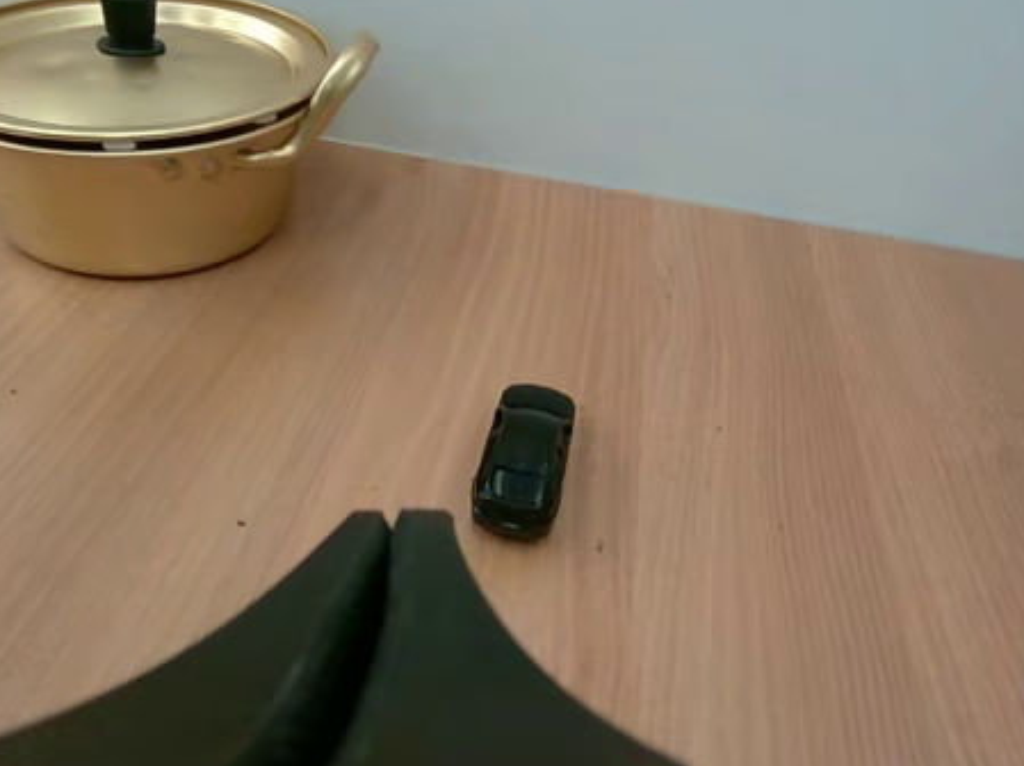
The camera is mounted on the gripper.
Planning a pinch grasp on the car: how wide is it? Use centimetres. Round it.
3
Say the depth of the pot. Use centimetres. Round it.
32
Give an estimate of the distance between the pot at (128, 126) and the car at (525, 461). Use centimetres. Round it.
19
